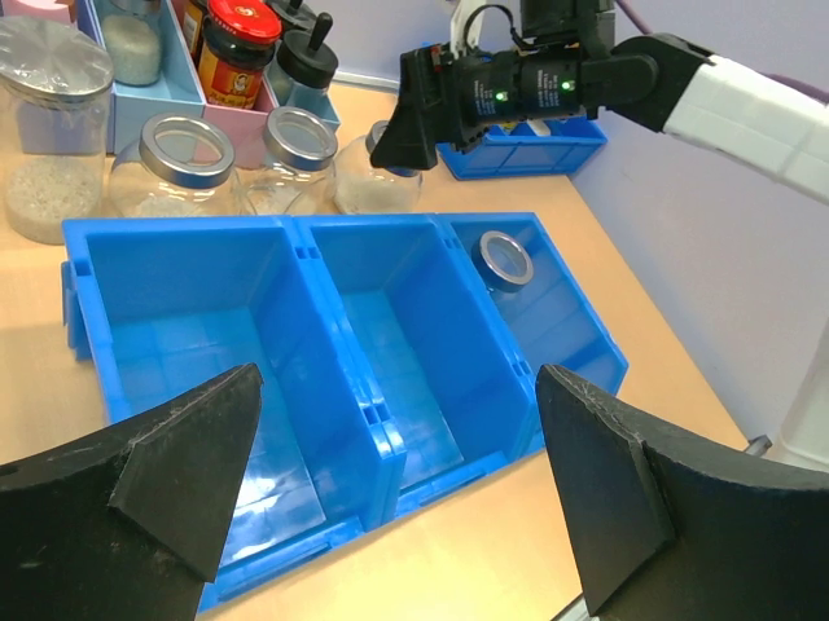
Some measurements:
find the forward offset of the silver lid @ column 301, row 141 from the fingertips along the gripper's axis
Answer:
332mm
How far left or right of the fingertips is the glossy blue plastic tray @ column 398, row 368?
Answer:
left by 13mm
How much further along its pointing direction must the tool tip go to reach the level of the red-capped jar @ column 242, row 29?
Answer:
397mm
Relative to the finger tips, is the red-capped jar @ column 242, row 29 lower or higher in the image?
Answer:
higher
